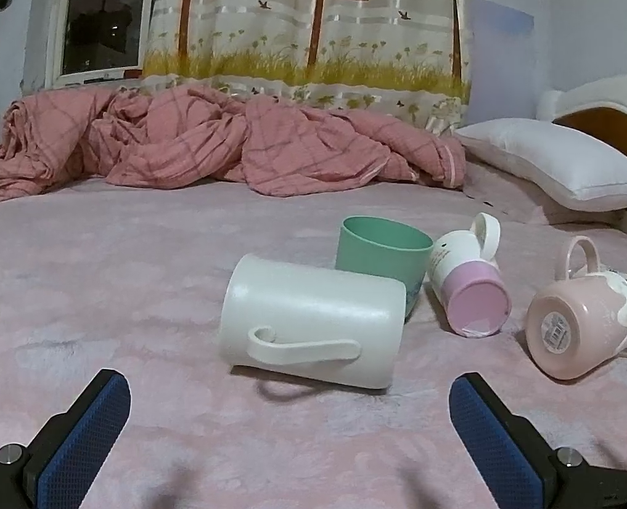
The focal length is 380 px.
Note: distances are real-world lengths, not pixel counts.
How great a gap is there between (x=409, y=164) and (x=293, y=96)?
0.47 meters

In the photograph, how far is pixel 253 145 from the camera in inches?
40.23

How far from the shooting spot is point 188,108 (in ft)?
3.19

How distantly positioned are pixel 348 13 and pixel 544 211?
914 mm

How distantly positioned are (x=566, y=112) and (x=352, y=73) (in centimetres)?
87.3

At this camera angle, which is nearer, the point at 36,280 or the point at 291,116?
the point at 36,280

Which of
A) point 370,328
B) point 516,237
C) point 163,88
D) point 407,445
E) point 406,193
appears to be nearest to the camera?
point 407,445

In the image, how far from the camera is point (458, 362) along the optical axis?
283 millimetres

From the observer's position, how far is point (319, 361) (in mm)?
223

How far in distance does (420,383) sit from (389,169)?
961mm

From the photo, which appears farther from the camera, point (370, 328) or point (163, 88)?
point (163, 88)

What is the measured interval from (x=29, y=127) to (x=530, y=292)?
1145 millimetres

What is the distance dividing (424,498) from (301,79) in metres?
1.32

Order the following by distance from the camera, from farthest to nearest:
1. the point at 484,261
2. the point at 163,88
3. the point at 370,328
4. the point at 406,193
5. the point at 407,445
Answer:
the point at 163,88 > the point at 406,193 > the point at 484,261 > the point at 370,328 > the point at 407,445

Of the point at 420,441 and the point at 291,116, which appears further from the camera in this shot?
the point at 291,116

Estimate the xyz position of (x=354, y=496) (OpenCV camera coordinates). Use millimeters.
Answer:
(22, 116, 155)

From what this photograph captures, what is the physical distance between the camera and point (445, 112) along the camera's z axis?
1262 mm

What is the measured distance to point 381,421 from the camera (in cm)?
21.5

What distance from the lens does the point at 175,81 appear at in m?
1.16

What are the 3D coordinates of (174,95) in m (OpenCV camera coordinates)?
(-0.390, -0.459, 0.970)

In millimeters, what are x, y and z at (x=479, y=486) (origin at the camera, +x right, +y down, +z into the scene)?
(90, 120, 159)

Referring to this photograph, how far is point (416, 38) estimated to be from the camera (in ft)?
3.74

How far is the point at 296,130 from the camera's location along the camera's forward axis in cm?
105.8
